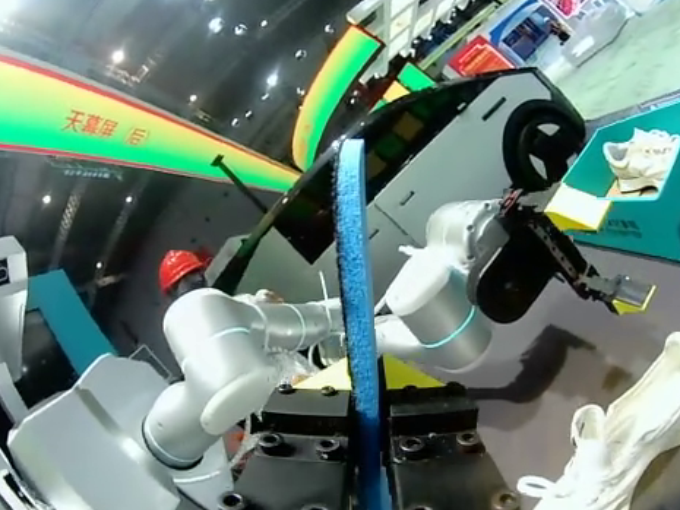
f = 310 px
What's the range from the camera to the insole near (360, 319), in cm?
The insole near (360, 319) sits about 8.7 cm away.
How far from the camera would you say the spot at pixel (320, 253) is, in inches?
Maybe 109.3 in.
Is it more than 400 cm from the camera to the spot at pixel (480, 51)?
yes
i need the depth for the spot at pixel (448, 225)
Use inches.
Close to 16.3 in.
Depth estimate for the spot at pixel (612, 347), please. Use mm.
That's 332 mm.
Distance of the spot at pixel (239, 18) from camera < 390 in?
yes
